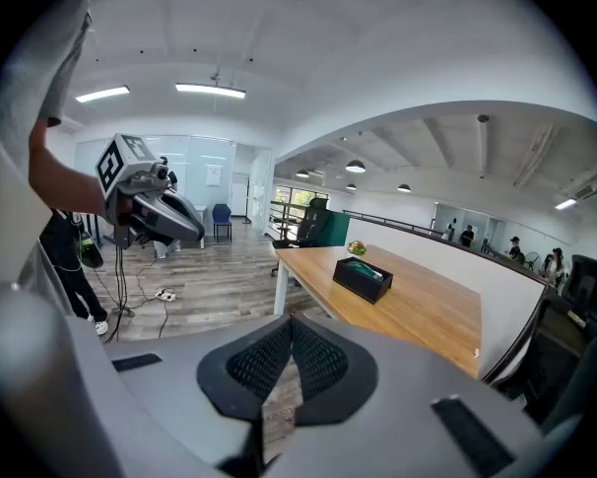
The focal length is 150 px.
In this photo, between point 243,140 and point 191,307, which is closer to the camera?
point 191,307

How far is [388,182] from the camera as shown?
5.608 meters

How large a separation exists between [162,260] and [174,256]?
24.1cm

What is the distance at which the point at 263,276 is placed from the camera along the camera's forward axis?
6.674 feet

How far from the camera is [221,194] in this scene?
3356mm

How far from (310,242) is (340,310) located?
1621 millimetres

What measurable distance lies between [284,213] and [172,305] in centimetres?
292.2

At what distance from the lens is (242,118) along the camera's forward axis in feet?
9.705

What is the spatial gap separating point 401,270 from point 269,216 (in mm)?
3746

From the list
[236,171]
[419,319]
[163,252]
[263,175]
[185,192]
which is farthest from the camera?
[236,171]

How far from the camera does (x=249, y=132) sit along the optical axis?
3167 millimetres

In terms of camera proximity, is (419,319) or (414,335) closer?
(414,335)

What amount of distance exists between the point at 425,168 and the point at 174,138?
25.941 feet

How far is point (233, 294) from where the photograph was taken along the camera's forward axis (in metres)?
1.538

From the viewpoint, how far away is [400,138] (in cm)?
344.5

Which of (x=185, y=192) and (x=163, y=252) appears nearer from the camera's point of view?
(x=163, y=252)

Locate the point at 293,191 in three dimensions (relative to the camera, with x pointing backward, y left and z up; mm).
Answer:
(-5907, 220, 1942)

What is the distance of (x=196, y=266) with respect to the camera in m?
1.947

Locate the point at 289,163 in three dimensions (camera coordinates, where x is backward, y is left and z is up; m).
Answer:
(-5.582, 0.371, 3.059)

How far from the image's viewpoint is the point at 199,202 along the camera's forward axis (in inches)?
122.97

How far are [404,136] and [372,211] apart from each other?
11.657 ft

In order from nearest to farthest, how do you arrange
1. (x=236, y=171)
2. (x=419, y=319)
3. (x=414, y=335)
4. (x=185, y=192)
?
(x=414, y=335), (x=419, y=319), (x=185, y=192), (x=236, y=171)

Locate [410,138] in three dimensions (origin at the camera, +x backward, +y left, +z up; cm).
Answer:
(-325.0, -328.3, 295.3)
